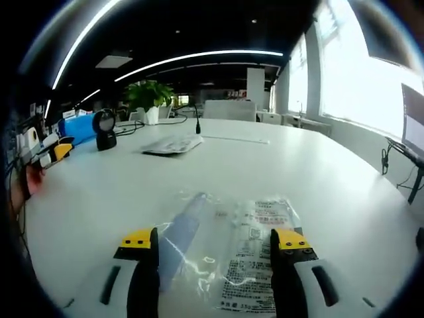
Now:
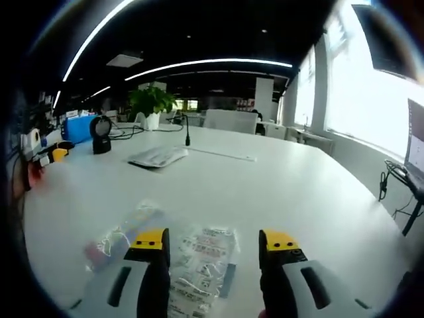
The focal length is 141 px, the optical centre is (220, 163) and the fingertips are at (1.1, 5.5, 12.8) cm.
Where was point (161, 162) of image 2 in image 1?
[181, 148]
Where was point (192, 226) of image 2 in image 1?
[245, 201]
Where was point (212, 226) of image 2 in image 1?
[264, 199]
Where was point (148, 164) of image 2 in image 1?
[167, 151]
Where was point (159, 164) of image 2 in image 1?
[179, 150]
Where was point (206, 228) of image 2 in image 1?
[259, 201]
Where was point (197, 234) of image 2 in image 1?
[254, 207]
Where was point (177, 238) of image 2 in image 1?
[236, 213]
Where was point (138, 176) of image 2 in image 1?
[158, 165]
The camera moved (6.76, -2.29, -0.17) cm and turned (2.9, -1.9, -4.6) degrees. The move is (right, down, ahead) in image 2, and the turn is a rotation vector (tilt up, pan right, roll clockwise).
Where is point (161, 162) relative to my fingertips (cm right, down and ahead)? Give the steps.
Match in image 1: (181, 148)
Lens distortion: too large to triangulate
Depth ~ 32.4 cm
Right of the camera ~ -14.5 cm
Down from the camera ~ -0.2 cm
From the fingertips = (right, down, depth) - fingertips = (-14.5, -0.2, 32.4) - (1.1, 5.5, 12.8) = (-15.6, -5.7, 19.6) cm
Between the fingers? no
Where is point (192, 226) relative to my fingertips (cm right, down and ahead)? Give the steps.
Match in image 1: (245, 201)
Lens distortion: small
Corrected for the turn = (245, 201) rotated by (-2.9, 1.9, 4.6) degrees = (247, 211)
Disparity in x = 247 - 192 = 55 px
Pixels from centre = 247 - 220 = 27 px
Depth = (focal length * move right - pixels from centre * move ahead) / disparity = (141 * 6.76 - 27 * (-0.17)) / 55 = (953.16 - (-4.59)) / 55 = 957.75 / 55 = 17.4 cm
Right of the camera ~ -3.8 cm
Down from the camera ~ 8.5 cm
From the fingertips = (right, down, depth) - fingertips = (-3.8, 8.5, 17.4) - (1.1, 5.5, 12.8) = (-4.9, 3.0, 4.6) cm
Between the fingers? no
